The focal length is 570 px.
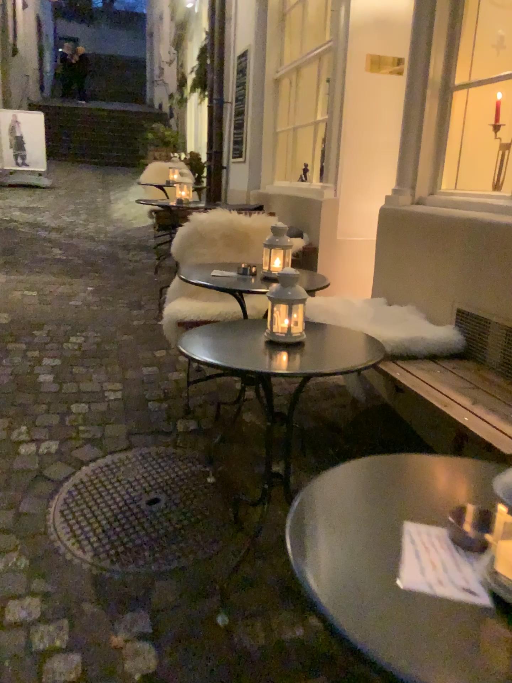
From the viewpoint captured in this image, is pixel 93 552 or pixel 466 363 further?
pixel 466 363

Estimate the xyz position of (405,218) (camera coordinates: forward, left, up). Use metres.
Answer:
(2.54, -0.67, 0.51)

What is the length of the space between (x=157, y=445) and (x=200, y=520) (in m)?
0.51

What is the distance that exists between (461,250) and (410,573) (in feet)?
5.45

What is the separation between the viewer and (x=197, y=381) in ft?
9.30

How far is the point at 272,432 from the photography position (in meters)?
2.22

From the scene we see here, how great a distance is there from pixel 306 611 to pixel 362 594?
1.04 metres

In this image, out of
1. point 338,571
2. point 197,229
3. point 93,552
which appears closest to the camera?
point 338,571

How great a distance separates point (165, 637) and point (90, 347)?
2.02 metres

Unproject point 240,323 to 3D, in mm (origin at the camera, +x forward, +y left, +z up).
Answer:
(1918, 50, 38)

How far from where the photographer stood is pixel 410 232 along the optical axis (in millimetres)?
2514

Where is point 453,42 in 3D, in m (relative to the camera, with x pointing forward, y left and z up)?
(2.49, -0.87, 1.28)

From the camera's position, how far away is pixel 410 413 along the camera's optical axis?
2.47 m

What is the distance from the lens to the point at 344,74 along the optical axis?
11.1 feet

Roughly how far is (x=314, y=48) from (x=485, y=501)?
420cm

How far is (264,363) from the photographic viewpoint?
1.42m

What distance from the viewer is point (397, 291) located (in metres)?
2.66

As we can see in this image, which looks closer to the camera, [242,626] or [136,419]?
[242,626]

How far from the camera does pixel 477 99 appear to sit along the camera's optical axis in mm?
2664

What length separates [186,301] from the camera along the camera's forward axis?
2588 mm

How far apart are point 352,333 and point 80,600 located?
3.56 feet

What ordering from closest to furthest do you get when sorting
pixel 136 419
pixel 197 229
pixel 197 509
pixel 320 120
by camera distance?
pixel 197 509 < pixel 136 419 < pixel 197 229 < pixel 320 120

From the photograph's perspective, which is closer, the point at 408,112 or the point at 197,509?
the point at 197,509
